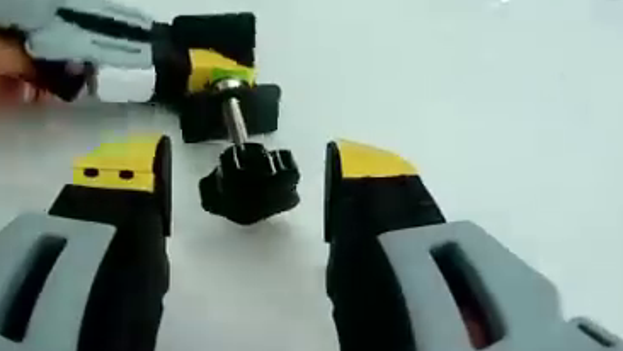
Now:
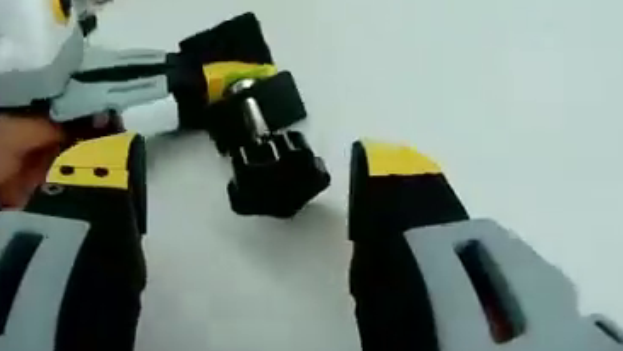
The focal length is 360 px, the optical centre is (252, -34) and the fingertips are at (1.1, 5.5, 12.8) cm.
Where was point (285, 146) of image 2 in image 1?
[278, 164]
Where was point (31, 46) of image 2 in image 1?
out of view
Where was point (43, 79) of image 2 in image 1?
[33, 8]
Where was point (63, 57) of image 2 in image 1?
out of view
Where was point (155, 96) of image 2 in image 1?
[138, 64]
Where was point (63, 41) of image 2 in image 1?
out of view
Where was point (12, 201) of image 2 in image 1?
out of view
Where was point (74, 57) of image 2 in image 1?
out of view
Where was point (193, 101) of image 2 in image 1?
[173, 81]
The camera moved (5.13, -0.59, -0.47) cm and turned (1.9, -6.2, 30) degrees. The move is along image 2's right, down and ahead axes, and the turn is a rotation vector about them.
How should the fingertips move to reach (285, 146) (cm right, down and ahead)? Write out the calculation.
In image 1: (278, 164)
Lens distortion: too large to triangulate
Depth by eye ≈ 11.3 cm
Right of the camera ≈ 1.1 cm
Down from the camera ≈ 6.2 cm
Offset = (right, down, depth) − fingertips = (1.1, 6.2, 11.3) − (1.1, 5.5, 12.8) = (0.0, 0.7, -1.5) cm
Would closing now pinch that exact spot? yes
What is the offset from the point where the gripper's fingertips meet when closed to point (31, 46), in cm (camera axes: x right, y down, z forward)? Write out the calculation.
In image 1: out of view, so can't triangulate
Depth by eye ≈ 15.5 cm
Right of the camera ≈ -11.3 cm
Down from the camera ≈ 4.1 cm
Offset = (right, down, depth) − fingertips = (-11.3, 4.1, 15.5) − (1.1, 5.5, 12.8) = (-12.4, -1.4, 2.7) cm
Would closing now pinch that exact spot? no
